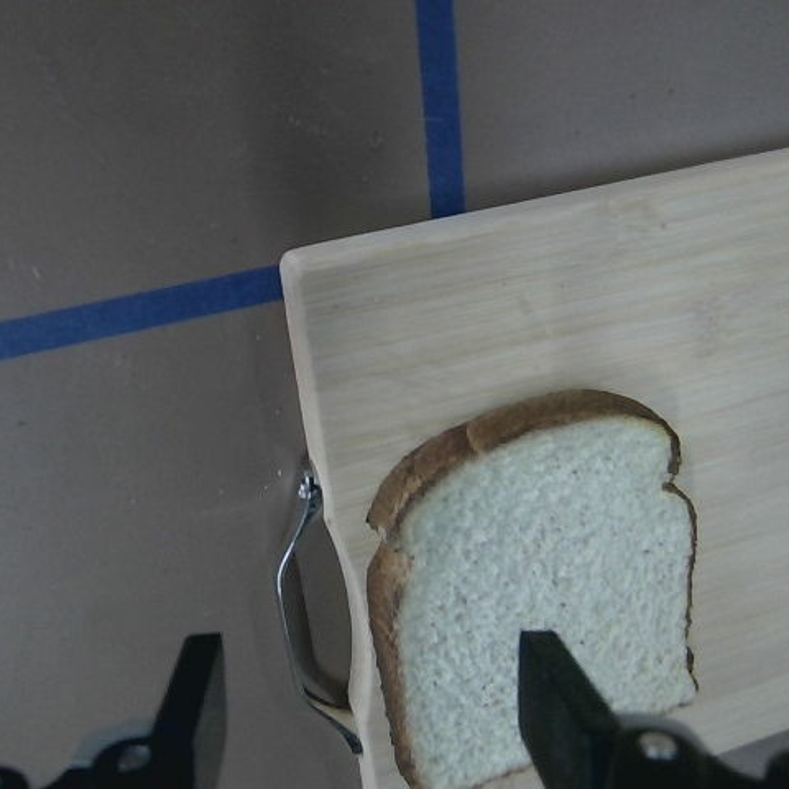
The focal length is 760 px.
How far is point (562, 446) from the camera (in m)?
0.22
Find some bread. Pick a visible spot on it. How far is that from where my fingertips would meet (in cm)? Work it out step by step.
Where the fingertips would meet: at (368, 669), depth ~ 16.0 cm
Bread: at (541, 516), depth ~ 22.7 cm
Ahead = object depth - fingertip depth = 22.7 - 16.0 = 6.7 cm
Right of the fingertips ~ 5.6 cm
Down from the fingertips ~ -2.1 cm
Straight-line distance = sqrt(ahead**2 + right**2 + down**2) = sqrt(6.7**2 + 5.6**2 + (-2.1)**2) = 9.0 cm
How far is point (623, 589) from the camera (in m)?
0.25
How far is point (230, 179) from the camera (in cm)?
19.1
